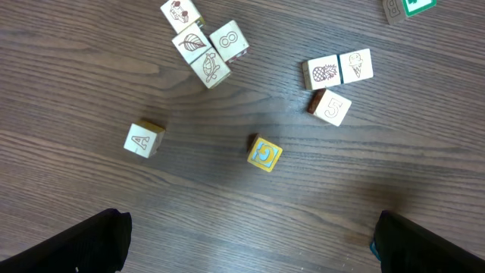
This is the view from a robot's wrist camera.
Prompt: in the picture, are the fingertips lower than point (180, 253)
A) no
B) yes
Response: A)

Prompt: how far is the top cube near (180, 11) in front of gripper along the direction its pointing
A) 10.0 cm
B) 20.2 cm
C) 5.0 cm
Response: B)

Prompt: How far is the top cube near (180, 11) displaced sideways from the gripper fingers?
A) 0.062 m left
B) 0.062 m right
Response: A)

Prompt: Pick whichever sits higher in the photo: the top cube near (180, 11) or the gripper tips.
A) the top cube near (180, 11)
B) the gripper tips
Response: A)

